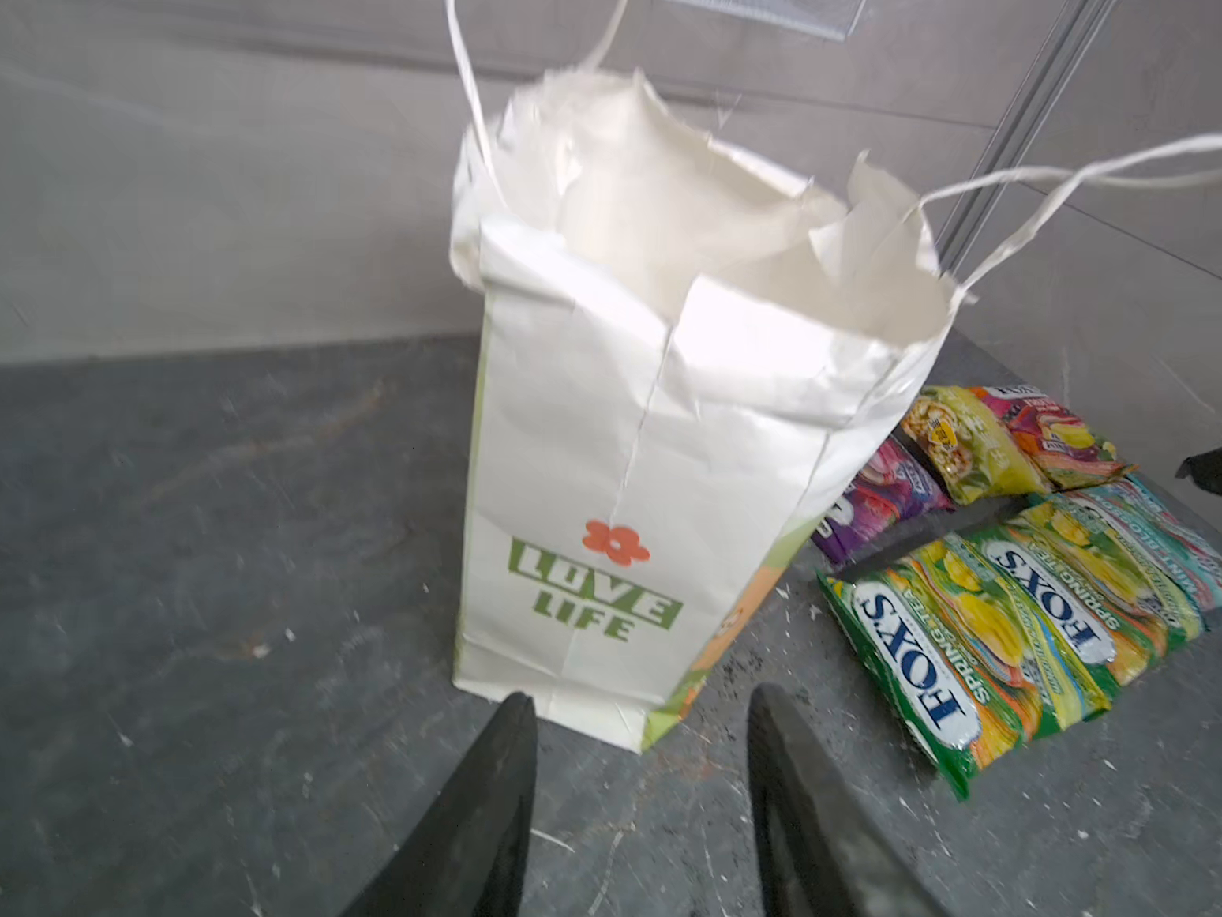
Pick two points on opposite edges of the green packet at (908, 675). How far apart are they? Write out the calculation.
Real span ≈ 6.1 cm
Endpoints: (882, 694), (958, 641)
Span in pixels = √((958 − 882)² + (694 − 641)²) = 93 px
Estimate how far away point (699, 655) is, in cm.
23.0
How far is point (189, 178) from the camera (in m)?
0.40
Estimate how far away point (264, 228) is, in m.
0.43
